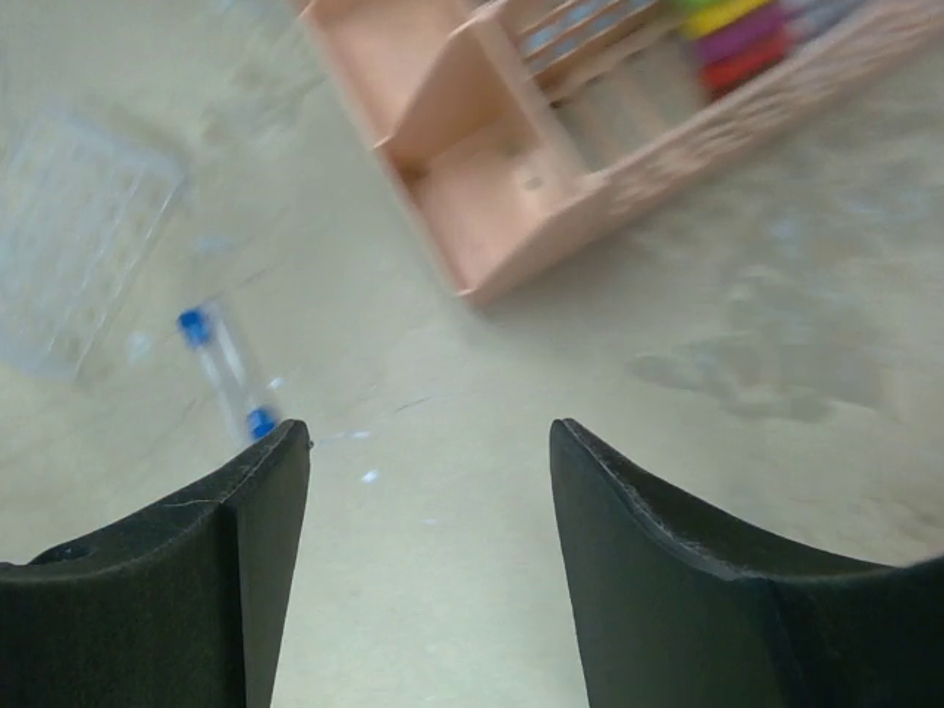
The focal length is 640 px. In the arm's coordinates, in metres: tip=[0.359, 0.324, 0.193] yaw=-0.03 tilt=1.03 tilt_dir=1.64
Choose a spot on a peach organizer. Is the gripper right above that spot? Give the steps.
Peach organizer: pixel (539, 117)
Going straight down, the gripper lands at: (490, 438)
Gap right in the picture ≈ 0.027 m
Gap up in the picture ≈ 0.117 m
Picture right, in the arm's axes = (cos(yaw), sin(yaw)) = (cos(-0.03), sin(-0.03)) = (1.000, -0.030)
Picture up, in the arm's axes = (-sin(yaw), cos(yaw)) = (0.030, 1.000)
Move = gap right · picture right + gap up · picture up = 0.027 · (1.000, -0.030) + 0.117 · (0.030, 1.000) = (0.031, 0.116) m
Goal = tip + move = (0.359, 0.324) + (0.031, 0.116) = (0.390, 0.440) m
Length of the move = √(0.031² + 0.116²) = 0.120 m
Lined up (within 0.02 m)? 0.120 ≥ 0.02, so no
